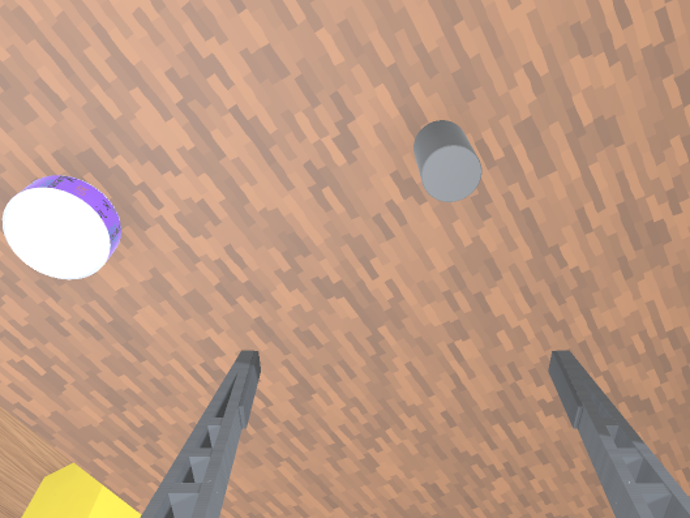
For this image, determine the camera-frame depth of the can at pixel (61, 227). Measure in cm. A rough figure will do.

It's roughly 46 cm from the lens.

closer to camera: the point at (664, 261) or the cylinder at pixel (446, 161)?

The cylinder at pixel (446, 161) is in front.

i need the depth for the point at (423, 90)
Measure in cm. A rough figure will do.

That's 44 cm.

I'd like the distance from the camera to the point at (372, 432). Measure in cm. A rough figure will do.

It's about 62 cm away.

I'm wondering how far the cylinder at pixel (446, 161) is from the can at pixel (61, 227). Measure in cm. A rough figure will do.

Just about 31 cm.

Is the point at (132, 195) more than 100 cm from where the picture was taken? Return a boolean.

false

